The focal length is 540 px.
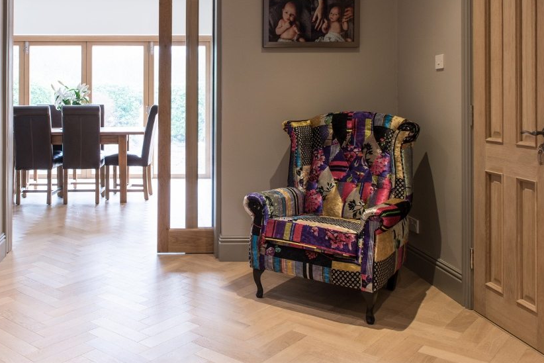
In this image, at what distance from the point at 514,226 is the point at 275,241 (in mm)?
1167

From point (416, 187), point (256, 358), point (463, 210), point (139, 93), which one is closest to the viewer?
point (256, 358)

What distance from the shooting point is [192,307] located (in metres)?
2.82

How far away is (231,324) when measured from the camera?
8.48 feet

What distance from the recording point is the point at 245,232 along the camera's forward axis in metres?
3.77

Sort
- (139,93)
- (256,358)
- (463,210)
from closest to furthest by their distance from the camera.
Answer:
1. (256,358)
2. (463,210)
3. (139,93)

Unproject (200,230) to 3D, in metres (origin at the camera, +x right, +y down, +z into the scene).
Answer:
(-0.52, 0.36, 3.96)

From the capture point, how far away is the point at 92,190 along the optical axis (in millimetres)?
6274

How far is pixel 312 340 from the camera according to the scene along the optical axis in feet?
7.91

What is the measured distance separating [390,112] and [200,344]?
2.22m

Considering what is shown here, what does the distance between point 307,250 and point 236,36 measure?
1678 mm

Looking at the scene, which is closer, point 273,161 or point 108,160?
point 273,161

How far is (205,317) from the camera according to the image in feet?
8.78

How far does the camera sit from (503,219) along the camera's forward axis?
2.54m

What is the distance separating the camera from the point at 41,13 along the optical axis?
8.12 meters

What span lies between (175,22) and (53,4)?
5233mm

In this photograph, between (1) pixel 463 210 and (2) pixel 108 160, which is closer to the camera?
(1) pixel 463 210

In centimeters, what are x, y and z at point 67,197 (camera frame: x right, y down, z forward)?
(-242, 18, 636)

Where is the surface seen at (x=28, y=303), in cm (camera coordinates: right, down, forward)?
(-128, 64, 284)

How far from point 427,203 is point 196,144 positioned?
65.6 inches

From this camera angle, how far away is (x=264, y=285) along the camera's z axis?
3.23 metres

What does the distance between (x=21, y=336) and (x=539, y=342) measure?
224cm

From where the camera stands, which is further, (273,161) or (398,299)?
(273,161)
